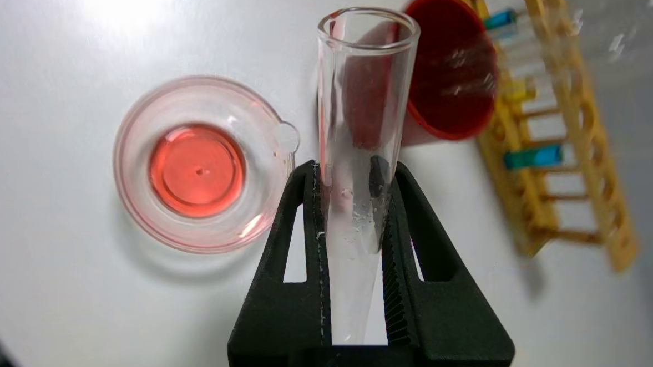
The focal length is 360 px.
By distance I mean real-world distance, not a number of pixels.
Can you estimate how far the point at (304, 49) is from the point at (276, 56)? Approx. 0.9 inches
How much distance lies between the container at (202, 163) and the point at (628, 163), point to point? Approx. 20.0 inches
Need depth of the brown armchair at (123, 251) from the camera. I can't tell, because I don't see any brown armchair.
